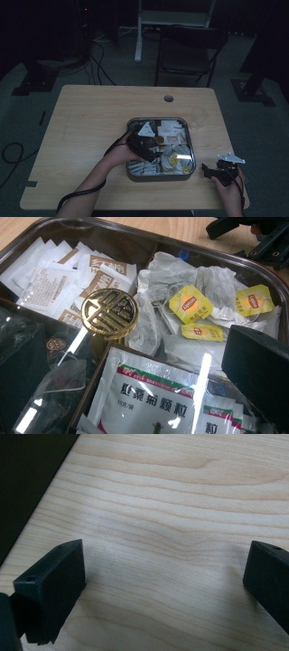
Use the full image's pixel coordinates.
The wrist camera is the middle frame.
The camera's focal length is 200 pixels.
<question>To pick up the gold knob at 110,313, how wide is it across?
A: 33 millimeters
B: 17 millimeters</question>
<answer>A</answer>
